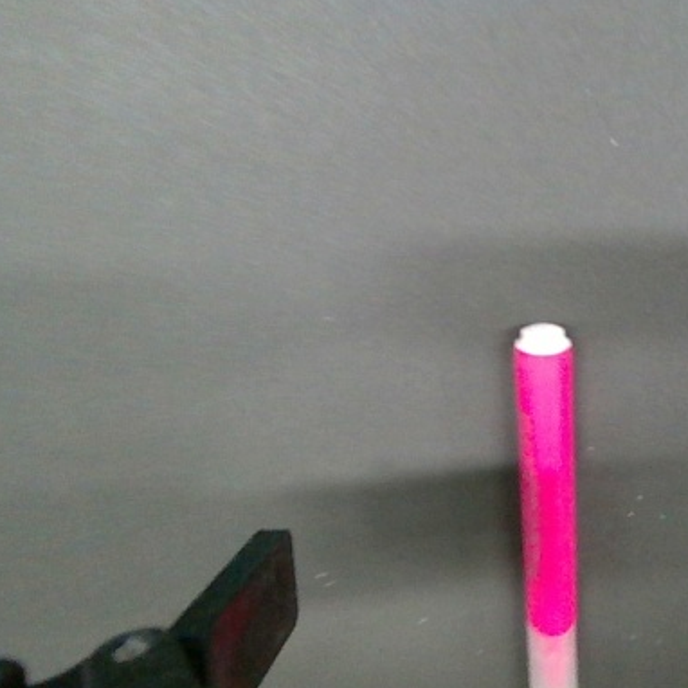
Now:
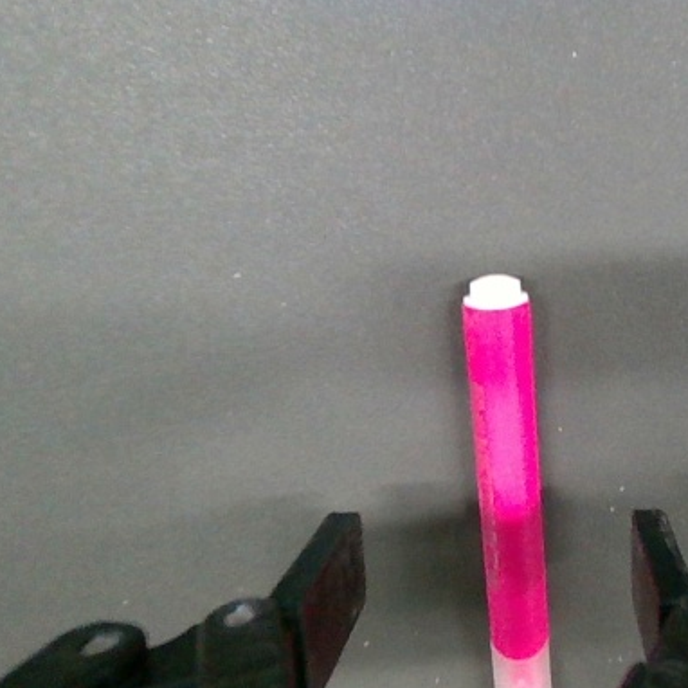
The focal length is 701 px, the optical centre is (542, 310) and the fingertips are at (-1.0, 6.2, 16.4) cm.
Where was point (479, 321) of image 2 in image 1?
[529, 364]
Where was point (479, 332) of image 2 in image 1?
[529, 372]
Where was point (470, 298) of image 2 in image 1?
[521, 342]
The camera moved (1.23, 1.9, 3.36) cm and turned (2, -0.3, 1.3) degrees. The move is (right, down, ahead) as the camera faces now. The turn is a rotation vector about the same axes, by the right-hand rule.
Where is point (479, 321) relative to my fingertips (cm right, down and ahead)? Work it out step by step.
In image 1: (529, 364)
Lens distortion: small
Without the rotation = (529, 364) rotated by (-2, 0.3, -1.3) degrees = (534, 389)
Disparity in y = 389 - 321 = 68 px
Pixels from centre = 389 - 310 = 79 px
Depth = (focal length × move down - pixels from centre × move ahead) / disparity = (701 × 1.9 - 79 × 3.36) / 68 = (1331.9 - 265.44) / 68 = 1066.46 / 68 = 15.7 cm
Right of the camera = (x - centre x) × depth / focal length = (479 - 542) × 15.7 / 701 = -1.4 cm
Down from the camera = (y - centre y) × depth / focal length = (321 - 310) × 15.7 / 701 = 0.2 cm
From the fingertips = (right, down, depth) - fingertips = (-1.4, 0.2, 15.7) - (-1.0, 6.2, 16.4) = (-0.4, -6.0, -0.7) cm
Between the fingers? no
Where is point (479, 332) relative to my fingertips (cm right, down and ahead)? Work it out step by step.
In image 1: (529, 372)
Lens distortion: small
Without the rotation = (529, 372) rotated by (-2, 0.3, -1.3) degrees = (534, 397)
Disparity in y = 397 - 332 = 65 px
Pixels from centre = 397 - 310 = 87 px
Depth = (focal length × move down - pixels from centre × move ahead) / disparity = (701 × 1.9 - 87 × 3.36) / 65 = (1331.9 - 292.32) / 65 = 1039.58 / 65 = 16.0 cm
Right of the camera = (x - centre x) × depth / focal length = (479 - 542) × 16.0 / 701 = -1.4 cm
Down from the camera = (y - centre y) × depth / focal length = (332 - 310) × 16.0 / 701 = 0.5 cm
From the fingertips = (right, down, depth) - fingertips = (-1.4, 0.5, 16.0) - (-1.0, 6.2, 16.4) = (-0.4, -5.7, -0.4) cm
Between the fingers? no
